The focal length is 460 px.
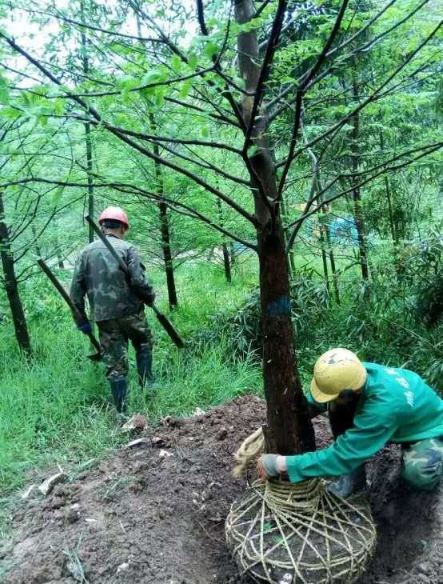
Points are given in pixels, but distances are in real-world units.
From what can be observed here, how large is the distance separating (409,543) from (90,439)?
2115 millimetres

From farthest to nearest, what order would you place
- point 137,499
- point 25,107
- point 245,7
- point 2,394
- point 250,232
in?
point 250,232 > point 2,394 > point 137,499 > point 245,7 > point 25,107

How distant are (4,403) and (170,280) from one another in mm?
3249

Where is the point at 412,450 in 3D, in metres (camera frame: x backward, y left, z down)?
(-2.51, -1.03, 0.85)

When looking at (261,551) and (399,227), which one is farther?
(399,227)

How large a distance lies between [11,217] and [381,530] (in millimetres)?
4609

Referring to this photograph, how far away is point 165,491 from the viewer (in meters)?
2.76

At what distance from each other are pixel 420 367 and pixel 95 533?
310 centimetres

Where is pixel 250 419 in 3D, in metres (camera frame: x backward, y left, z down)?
(-3.55, -0.22, 0.97)

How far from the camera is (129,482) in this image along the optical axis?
9.21 feet

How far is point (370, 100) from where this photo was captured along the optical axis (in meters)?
1.84

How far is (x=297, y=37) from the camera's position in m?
5.45

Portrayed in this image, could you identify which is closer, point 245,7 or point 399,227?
point 245,7

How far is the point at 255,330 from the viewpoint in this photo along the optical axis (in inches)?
212

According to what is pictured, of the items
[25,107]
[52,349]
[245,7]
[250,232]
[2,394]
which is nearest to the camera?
[25,107]

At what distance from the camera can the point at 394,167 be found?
2086 millimetres

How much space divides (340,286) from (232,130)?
281 centimetres

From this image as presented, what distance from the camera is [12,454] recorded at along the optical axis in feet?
10.5

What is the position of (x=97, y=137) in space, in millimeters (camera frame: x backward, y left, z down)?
(-5031, 1347, -1676)

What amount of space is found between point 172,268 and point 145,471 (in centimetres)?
385

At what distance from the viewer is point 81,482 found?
285 cm

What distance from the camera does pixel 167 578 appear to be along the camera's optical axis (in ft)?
7.12

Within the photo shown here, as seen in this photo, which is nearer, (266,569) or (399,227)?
(266,569)
